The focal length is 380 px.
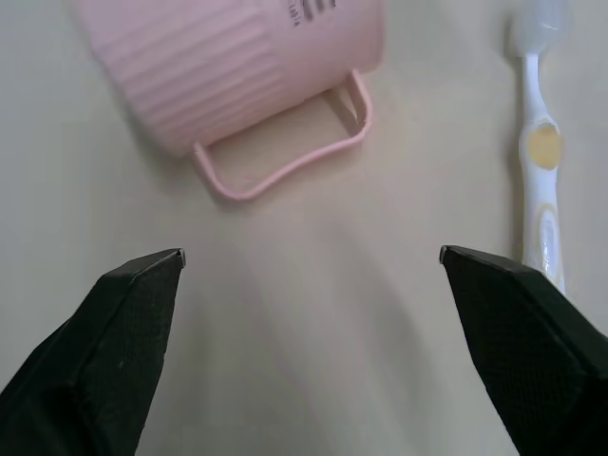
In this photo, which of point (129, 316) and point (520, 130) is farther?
point (520, 130)

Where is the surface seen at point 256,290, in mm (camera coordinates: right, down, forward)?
(-18, 26, 156)

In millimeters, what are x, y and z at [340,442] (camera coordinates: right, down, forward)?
(15, 79, 136)

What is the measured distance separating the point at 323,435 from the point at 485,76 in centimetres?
17.4

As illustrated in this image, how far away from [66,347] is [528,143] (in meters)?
0.178

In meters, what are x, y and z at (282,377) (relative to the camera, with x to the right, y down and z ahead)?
(-0.006, 0.058, 0.144)

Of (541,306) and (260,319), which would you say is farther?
(260,319)

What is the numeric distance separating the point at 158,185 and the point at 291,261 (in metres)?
0.072

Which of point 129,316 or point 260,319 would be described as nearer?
point 129,316

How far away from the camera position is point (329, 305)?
0.152m

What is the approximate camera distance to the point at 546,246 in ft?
0.476

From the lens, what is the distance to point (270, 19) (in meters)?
0.126

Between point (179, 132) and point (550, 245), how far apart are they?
0.151m

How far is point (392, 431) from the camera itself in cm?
13.6

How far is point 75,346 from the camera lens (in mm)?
58

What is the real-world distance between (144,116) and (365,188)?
93mm

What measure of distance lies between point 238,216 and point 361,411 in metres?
0.093

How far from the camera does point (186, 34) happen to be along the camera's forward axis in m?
0.122

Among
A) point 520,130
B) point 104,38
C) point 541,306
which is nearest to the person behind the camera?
point 541,306

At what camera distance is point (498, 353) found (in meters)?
0.074

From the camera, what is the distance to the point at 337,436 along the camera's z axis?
13.7 centimetres

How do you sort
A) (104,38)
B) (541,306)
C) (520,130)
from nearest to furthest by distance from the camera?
(541,306), (104,38), (520,130)

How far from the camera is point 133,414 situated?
2.70 inches
